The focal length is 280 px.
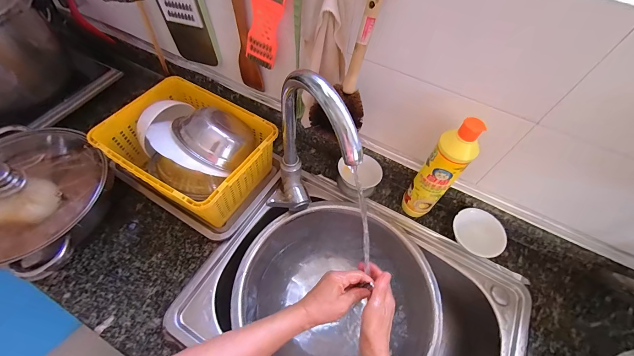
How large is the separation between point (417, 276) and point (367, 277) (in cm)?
14.9

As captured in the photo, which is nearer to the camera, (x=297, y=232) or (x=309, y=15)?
(x=309, y=15)

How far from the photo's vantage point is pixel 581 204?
1.672 feet

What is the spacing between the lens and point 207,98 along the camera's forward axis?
0.602m

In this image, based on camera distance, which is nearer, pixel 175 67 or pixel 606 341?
pixel 606 341

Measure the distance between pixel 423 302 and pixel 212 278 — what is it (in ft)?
1.234

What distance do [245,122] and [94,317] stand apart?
1.374 ft

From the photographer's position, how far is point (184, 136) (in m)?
0.491

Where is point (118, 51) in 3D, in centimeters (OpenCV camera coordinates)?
(-57.7, -37.0, 82.5)

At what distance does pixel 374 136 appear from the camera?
59.9cm

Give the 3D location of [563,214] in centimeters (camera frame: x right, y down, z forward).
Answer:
(46.8, 6.9, 53.7)

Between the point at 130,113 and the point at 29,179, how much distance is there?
194 mm

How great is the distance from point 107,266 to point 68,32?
0.849 m

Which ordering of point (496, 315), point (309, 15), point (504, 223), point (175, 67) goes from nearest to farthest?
point (309, 15), point (496, 315), point (504, 223), point (175, 67)

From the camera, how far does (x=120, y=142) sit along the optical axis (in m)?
0.563

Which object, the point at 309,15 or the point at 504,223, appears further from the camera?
the point at 504,223

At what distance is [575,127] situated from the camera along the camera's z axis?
0.500m

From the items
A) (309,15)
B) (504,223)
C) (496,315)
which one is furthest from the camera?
(504,223)

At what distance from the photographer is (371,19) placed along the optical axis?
0.377 m

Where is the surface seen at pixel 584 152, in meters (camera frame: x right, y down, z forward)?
(0.469, -0.045, 0.497)

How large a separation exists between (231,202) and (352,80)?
1.015 feet

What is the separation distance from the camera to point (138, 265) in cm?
50.7

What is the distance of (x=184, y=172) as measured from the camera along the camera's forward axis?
0.521m
